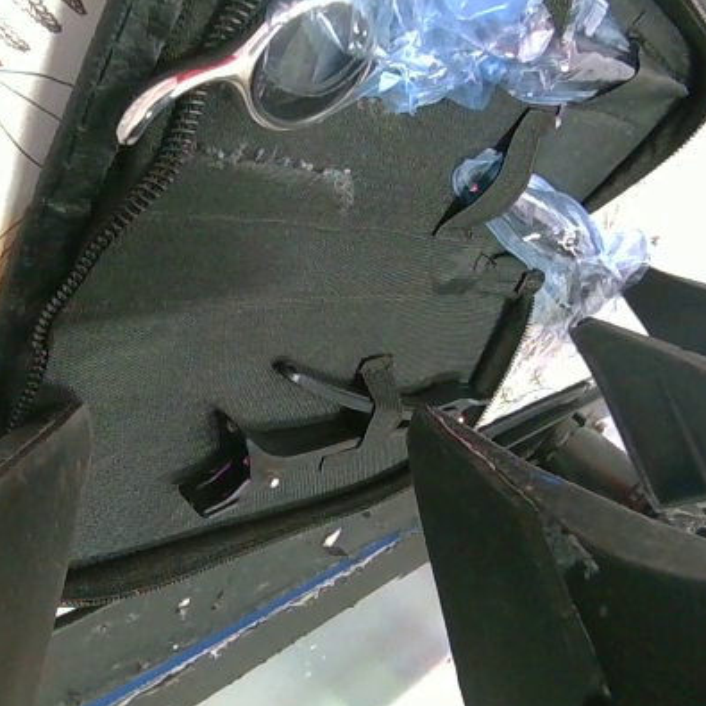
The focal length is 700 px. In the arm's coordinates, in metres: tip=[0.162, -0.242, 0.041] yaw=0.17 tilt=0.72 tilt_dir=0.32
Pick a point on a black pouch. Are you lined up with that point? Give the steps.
Black pouch: at (186, 260)
Where the gripper would land, going straight down: (178, 354)
Gap right in the image ≈ 0.005 m
Gap up in the image ≈ 0.027 m
Image right, in the arm's axes = (cos(yaw), sin(yaw)) = (cos(0.17), sin(0.17)) = (0.986, 0.169)
Image up, in the arm's axes = (-sin(yaw), cos(yaw)) = (-0.169, 0.986)
Move = gap right * image right + gap up * image up = 0.005 * (0.986, 0.169) + 0.027 * (-0.169, 0.986) = (0.000, 0.027) m
New position = tip + move = (0.162, -0.242) + (0.000, 0.027) = (0.162, -0.215) m
Distance to move = sqrt(0.000^2 + 0.027^2) = 0.027 m
Lined up (within 0.02 m)? 0.027 >= 0.02, so no
